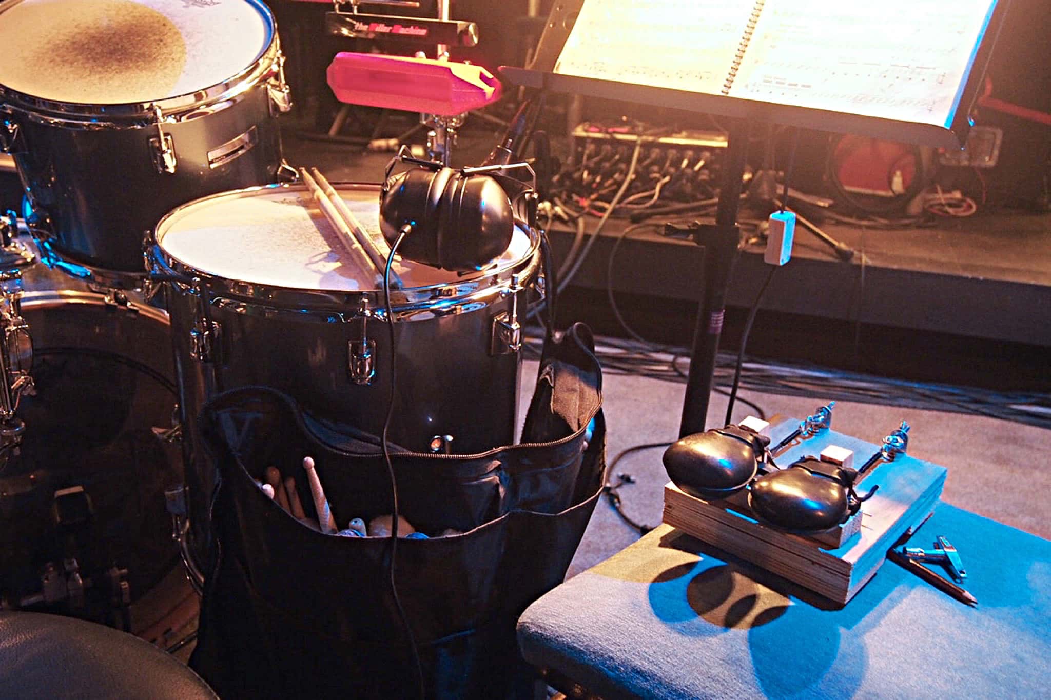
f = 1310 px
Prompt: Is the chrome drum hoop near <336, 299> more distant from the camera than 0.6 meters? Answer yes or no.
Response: Yes

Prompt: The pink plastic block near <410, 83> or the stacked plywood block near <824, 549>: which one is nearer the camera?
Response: The stacked plywood block

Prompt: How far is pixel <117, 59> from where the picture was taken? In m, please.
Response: 1.55 meters

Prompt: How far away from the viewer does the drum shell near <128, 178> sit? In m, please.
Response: 1.52 meters

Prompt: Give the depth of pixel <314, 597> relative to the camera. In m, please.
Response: 1.26 meters

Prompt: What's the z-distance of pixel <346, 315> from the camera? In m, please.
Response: 1.25 meters

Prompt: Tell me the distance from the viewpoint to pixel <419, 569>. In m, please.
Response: 1.24 meters

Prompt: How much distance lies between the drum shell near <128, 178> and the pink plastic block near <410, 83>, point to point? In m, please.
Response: 0.35 meters

